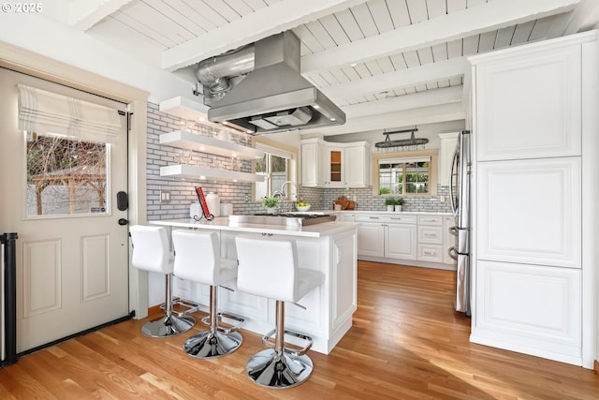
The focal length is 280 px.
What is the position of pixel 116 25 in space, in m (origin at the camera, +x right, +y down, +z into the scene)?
(-1.60, -1.52, 2.44)

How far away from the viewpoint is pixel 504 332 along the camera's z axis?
2211 millimetres

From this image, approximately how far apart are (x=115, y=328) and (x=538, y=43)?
4.16m

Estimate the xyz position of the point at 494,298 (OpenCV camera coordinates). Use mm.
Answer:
(1576, 794, 2258)

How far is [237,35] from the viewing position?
2.39m

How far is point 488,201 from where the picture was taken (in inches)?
89.0

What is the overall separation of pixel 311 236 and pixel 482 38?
8.57 ft

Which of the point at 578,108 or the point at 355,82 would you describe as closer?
the point at 578,108

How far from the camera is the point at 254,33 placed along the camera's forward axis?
90.5 inches

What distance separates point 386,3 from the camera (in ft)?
7.27

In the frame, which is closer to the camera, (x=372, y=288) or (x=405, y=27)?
(x=405, y=27)

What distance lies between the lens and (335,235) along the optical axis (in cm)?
216

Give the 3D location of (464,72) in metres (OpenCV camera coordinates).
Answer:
(1.85, -1.42, 3.13)

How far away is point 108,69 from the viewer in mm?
2520

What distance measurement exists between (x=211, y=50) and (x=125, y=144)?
1.23 m

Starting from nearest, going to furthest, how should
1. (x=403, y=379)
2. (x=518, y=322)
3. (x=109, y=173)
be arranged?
1. (x=403, y=379)
2. (x=518, y=322)
3. (x=109, y=173)

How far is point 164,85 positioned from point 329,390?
3203 mm

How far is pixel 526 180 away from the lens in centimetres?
213

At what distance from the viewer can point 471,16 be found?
222 cm

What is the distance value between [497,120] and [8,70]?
12.1ft

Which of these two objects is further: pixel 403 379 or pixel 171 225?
pixel 171 225

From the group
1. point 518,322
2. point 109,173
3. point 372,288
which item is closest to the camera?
point 518,322

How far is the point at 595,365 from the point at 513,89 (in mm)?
2033
